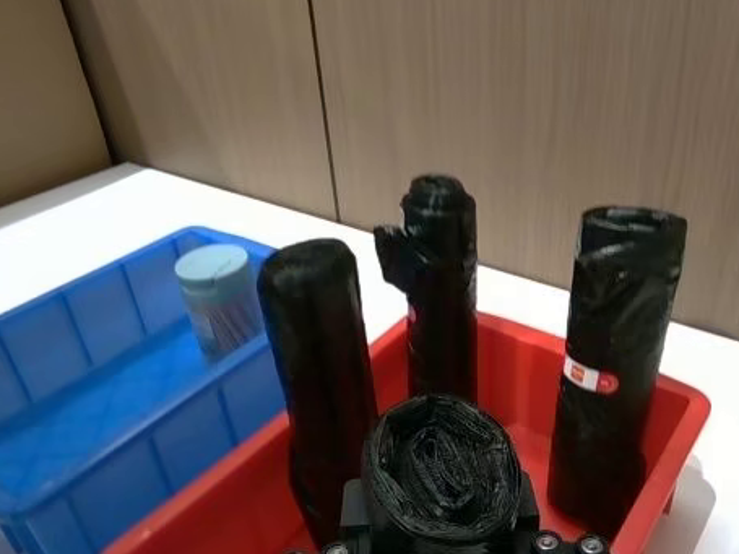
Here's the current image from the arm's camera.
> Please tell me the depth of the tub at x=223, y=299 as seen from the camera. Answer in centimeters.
43.1 cm
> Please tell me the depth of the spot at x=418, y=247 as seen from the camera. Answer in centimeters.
32.4 cm
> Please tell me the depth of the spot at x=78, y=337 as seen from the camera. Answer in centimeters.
46.4 cm
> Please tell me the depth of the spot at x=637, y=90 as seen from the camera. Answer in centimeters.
42.0 cm
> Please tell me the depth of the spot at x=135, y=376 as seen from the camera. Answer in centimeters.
47.2 cm
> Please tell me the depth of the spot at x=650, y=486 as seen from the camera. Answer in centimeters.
26.1 cm
